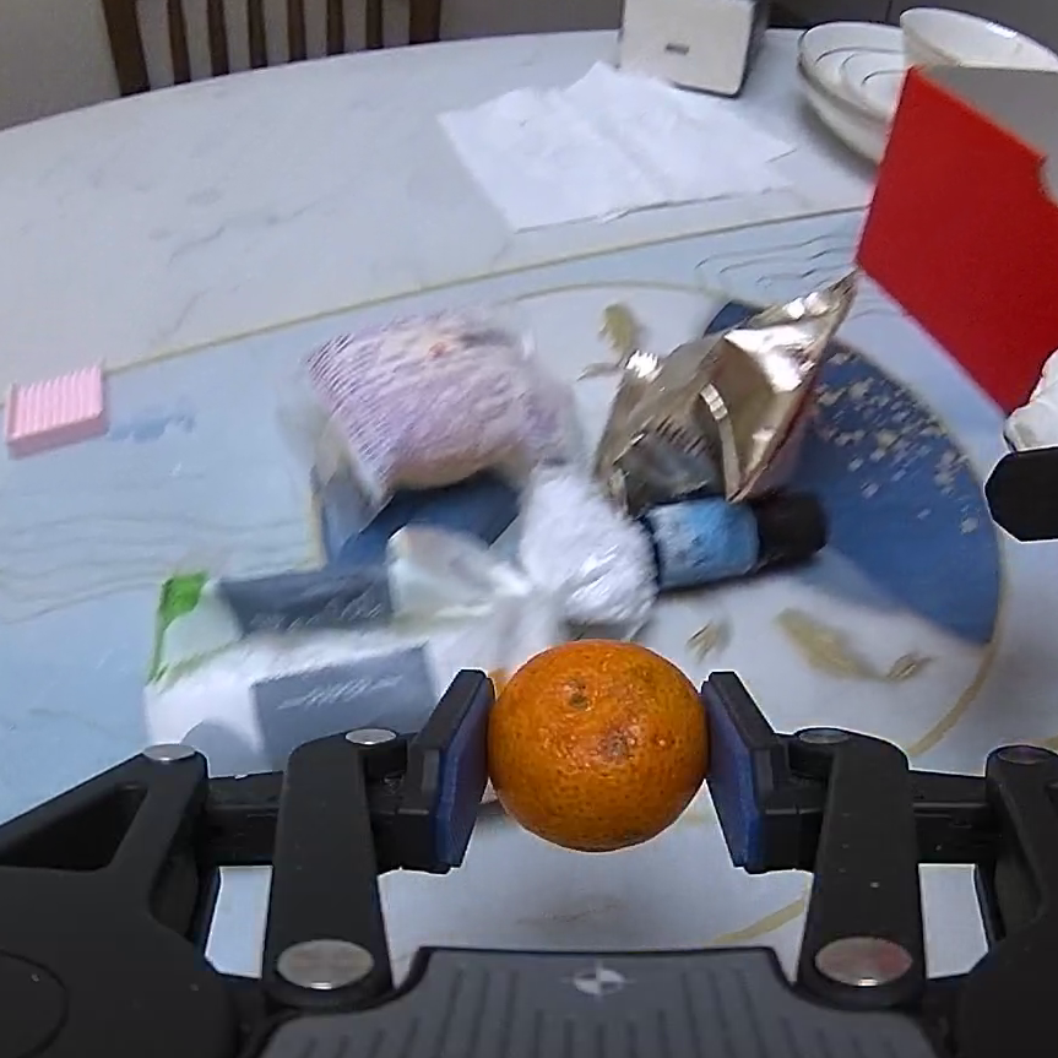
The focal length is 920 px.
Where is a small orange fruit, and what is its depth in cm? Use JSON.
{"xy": [595, 727], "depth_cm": 13.0}
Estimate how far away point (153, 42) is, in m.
1.01
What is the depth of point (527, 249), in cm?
42.1
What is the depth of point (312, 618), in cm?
21.5
